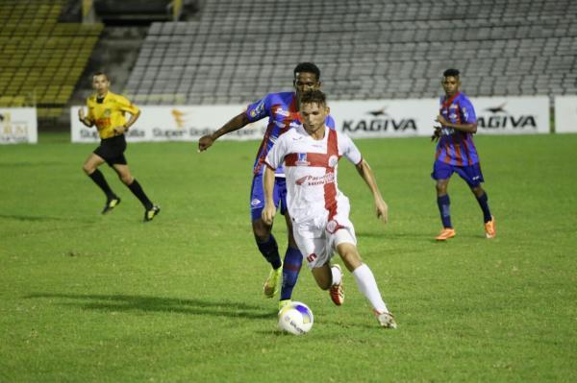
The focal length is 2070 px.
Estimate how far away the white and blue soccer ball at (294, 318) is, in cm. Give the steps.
Edges: (278, 318), (314, 318)
Physical size ≈ 25.3 cm
Size in the image = 314 − 278 = 36 px
Distance = focal length × physical size / size in the image = 2070 × 25.3 / 36 = 1454.8 cm
